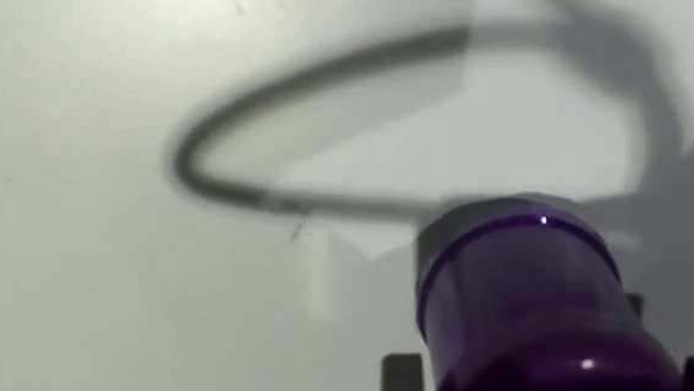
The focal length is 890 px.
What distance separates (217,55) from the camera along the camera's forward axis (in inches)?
7.76

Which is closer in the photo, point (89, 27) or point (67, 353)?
point (89, 27)

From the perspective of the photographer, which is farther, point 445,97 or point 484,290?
point 445,97

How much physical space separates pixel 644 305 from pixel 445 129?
6.3cm

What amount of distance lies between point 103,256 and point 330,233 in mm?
55

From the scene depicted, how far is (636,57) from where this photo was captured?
18.7 centimetres

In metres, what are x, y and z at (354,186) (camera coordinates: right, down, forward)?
(0.002, -0.002, 0.203)

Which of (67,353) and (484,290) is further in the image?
(67,353)

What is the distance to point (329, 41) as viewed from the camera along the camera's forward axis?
19.4cm

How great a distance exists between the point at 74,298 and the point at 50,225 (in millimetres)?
19

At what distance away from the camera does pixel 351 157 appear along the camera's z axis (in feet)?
0.660

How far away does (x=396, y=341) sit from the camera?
0.214 metres

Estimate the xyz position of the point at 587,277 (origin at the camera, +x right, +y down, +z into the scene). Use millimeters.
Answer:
(46, 16, 168)

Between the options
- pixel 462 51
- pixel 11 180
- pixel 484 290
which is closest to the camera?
pixel 484 290

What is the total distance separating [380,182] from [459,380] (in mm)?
64

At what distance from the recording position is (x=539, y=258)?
17.3 cm

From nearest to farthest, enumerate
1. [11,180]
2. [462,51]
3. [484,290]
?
[484,290]
[462,51]
[11,180]

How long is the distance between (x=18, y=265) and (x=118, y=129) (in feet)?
0.145

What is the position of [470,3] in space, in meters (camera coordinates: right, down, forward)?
(0.026, -0.039, 0.188)

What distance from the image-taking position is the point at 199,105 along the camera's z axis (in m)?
0.201

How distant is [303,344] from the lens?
8.55 inches

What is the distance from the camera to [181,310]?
0.218 meters
